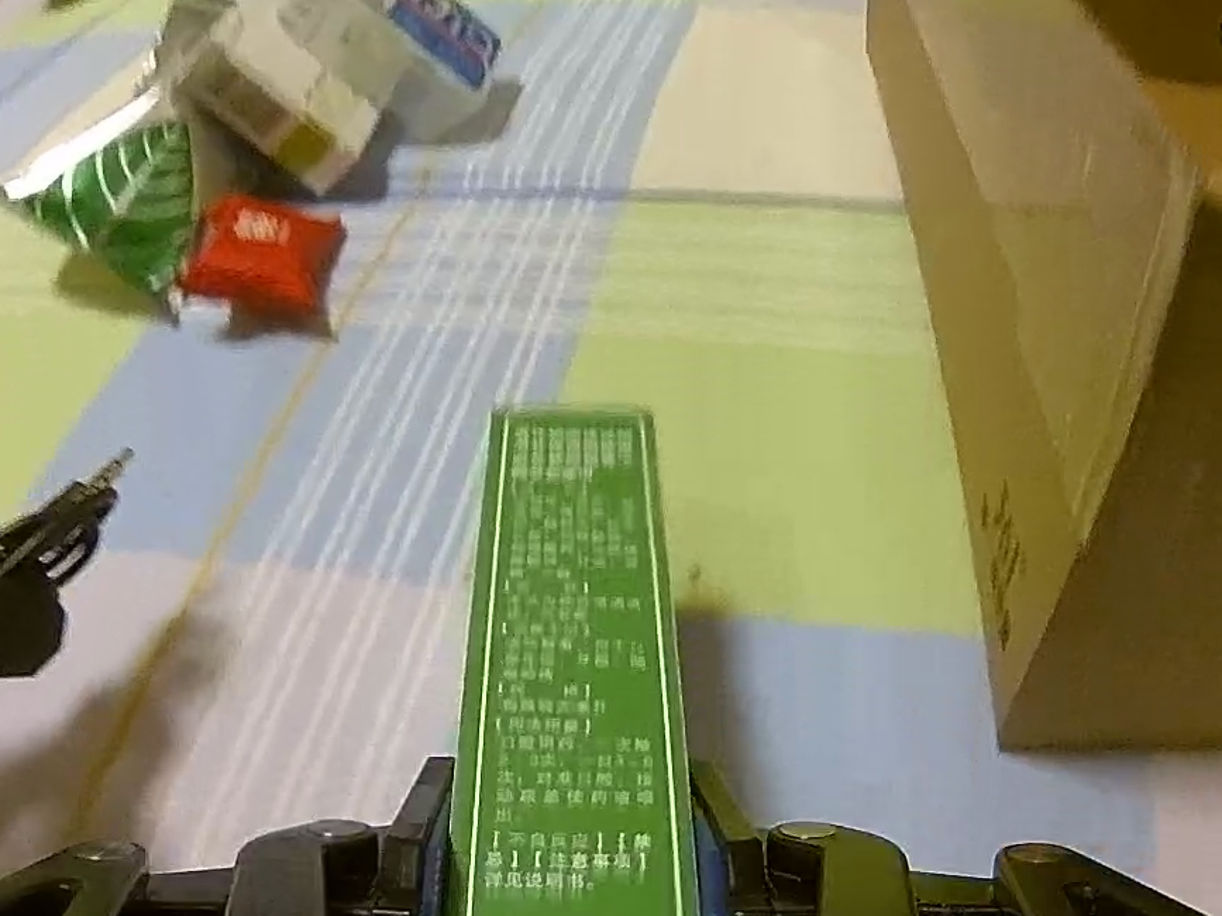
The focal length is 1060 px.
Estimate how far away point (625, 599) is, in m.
0.121
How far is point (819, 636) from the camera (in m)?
0.226
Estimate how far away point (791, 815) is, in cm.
19.9
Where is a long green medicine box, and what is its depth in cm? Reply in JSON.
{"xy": [572, 672], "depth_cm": 11.4}
